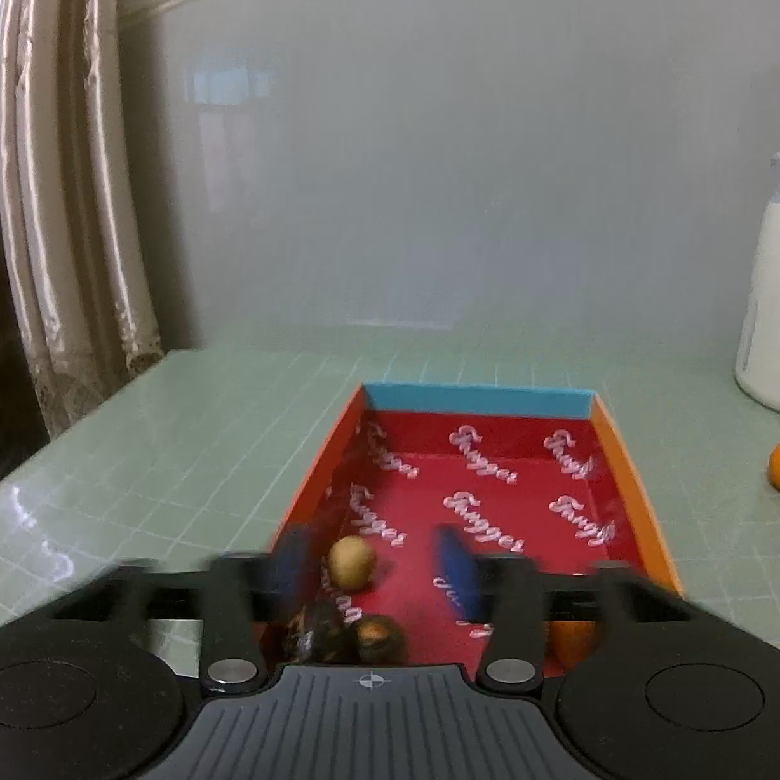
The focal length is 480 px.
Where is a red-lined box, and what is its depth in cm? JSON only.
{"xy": [476, 401], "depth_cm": 32.3}
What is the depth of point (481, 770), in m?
0.042
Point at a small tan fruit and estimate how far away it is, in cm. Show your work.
Location: (351, 563)
Opposite edges: (326, 565), (375, 565)
Apparent size = 375 − 326 = 49 px
Physical size ≈ 2.5 cm
Distance from the camera = focal length × physical size / apparent size = 480 × 2.5 / 49 = 24.5 cm
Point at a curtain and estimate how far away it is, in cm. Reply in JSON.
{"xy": [73, 235], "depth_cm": 52.0}
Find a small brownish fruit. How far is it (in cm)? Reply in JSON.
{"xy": [378, 639], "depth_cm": 18.1}
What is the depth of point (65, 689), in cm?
4.8
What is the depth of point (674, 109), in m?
0.356
